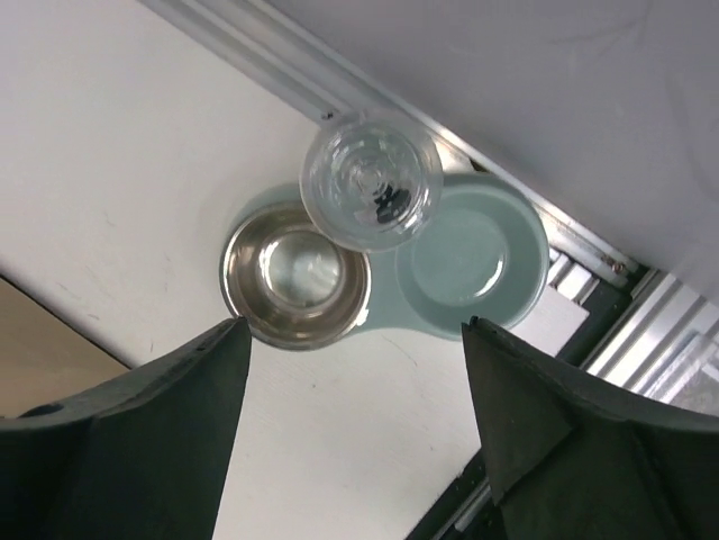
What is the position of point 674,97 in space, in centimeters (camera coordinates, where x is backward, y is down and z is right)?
(-17.3, -7.1, 12.5)

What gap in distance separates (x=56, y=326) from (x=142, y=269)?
0.097m

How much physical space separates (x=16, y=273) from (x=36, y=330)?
0.080 m

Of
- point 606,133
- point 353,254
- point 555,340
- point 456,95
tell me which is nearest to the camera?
point 606,133

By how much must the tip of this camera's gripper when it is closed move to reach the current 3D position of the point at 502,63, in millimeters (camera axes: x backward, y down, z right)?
(-85, -132, 78)

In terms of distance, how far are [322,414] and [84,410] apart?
1.324 feet

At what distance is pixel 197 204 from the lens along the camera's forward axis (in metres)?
0.424

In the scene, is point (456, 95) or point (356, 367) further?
point (356, 367)

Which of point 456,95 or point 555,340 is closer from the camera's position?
point 456,95

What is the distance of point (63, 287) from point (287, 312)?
0.795 ft

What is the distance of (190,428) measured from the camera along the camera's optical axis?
0.318 ft

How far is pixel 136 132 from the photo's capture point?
1.357ft

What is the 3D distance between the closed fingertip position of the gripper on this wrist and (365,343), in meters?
0.295

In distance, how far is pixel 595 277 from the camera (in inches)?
17.35

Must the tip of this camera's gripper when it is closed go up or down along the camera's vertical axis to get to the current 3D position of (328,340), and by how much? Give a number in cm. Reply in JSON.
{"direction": "down", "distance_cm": 3.9}

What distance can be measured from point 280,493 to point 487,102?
0.436m

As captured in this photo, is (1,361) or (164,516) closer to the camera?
(164,516)

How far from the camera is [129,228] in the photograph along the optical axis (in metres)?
0.432

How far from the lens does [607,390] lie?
0.281 feet

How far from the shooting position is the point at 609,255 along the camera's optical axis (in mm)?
463

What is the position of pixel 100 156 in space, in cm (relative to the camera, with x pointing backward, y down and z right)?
(-42.0, -11.5, -25.2)

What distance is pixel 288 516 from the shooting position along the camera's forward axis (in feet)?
1.588

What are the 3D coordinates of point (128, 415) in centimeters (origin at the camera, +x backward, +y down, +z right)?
(-7.1, 2.3, -3.8)

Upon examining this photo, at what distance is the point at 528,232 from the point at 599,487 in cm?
32.7

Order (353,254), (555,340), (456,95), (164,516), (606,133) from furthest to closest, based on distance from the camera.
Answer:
1. (555,340)
2. (353,254)
3. (456,95)
4. (606,133)
5. (164,516)

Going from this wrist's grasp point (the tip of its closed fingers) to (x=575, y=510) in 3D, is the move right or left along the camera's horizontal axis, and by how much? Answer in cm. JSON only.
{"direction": "right", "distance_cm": 3.8}

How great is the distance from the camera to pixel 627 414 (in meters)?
0.070
